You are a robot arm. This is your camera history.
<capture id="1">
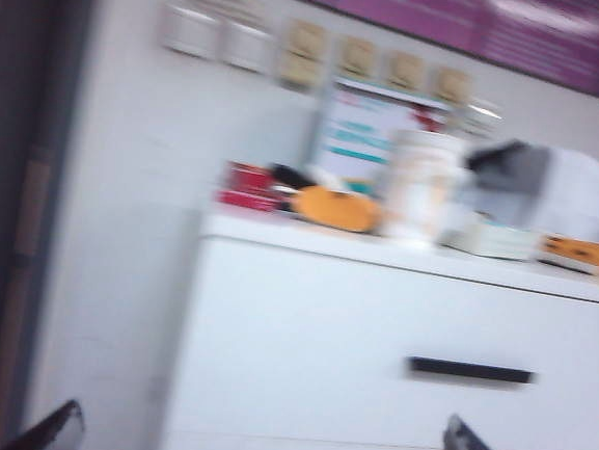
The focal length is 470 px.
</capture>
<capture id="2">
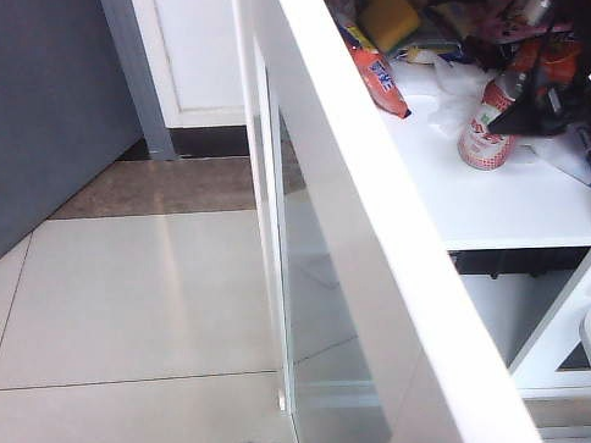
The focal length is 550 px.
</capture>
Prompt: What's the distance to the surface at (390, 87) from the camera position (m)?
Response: 0.732

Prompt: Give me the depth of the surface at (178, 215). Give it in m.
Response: 1.326

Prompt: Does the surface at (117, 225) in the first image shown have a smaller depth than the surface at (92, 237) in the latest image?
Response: yep

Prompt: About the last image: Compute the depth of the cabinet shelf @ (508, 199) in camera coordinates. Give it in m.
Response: 0.688

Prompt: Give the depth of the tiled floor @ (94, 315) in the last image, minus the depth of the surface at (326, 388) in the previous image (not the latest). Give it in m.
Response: 0.691

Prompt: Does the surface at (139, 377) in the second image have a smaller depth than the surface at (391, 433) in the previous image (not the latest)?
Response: nope

